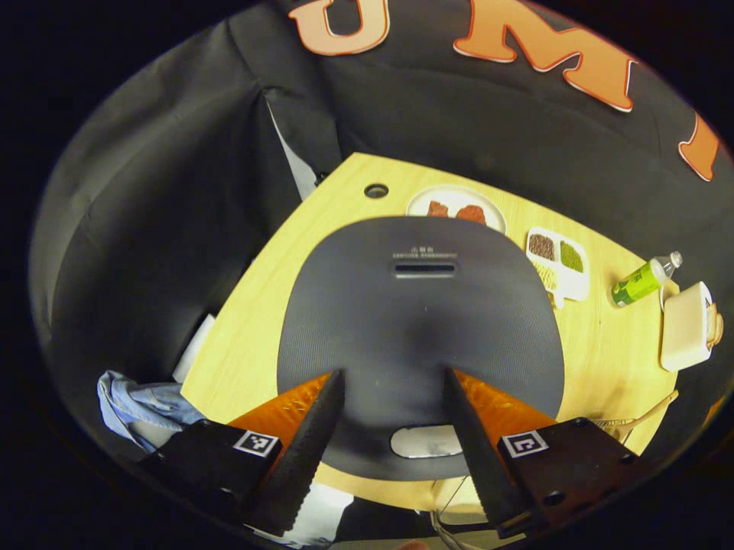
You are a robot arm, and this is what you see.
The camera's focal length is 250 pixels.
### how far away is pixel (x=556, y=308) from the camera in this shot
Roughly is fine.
That's 0.34 m.

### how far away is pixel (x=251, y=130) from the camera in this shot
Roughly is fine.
That's 0.65 m.

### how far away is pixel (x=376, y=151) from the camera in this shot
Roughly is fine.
That's 0.66 m.

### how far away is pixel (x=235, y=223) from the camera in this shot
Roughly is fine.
That's 0.82 m.

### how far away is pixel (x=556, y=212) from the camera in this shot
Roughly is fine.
That's 0.48 m.

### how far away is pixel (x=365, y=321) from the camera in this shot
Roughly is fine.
That's 0.18 m.

